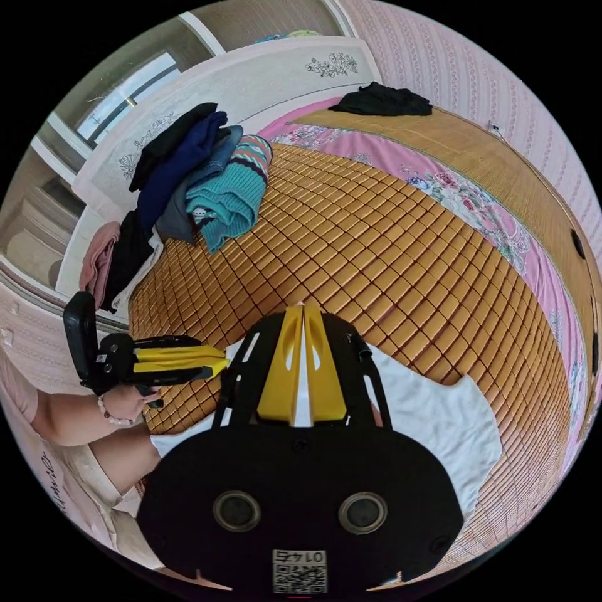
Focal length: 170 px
<question>How far into the scene is the spot at <183, 325>, counting from the camera? A rough figure will do.</question>
<answer>~314 mm</answer>
<question>How far is the spot at <183, 325> located from the spot at <269, 182>? A rough figure will do.</question>
<answer>~401 mm</answer>
<question>In this picture, how far from the camera is the spot at <250, 215>? A rough figure will do.</question>
<answer>~314 mm</answer>
<question>Need depth of the spot at <207, 243> from the camera. A rough figure will do.</question>
<answer>~344 mm</answer>
<question>What depth does the camera see the spot at <269, 182> at? A rough figure will do.</question>
<answer>~387 mm</answer>
<question>Report the depth value at the spot at <392, 178>. A rough figure will do.</question>
<answer>~288 mm</answer>
<question>Measured from the camera, is the spot at <424, 243> farther than the spot at <160, 310>?</question>
<answer>Nope</answer>
<question>Estimate the distance that separates the spot at <207, 243> and the spot at <250, 215>. A rough figure will do.</question>
<answer>~118 mm</answer>
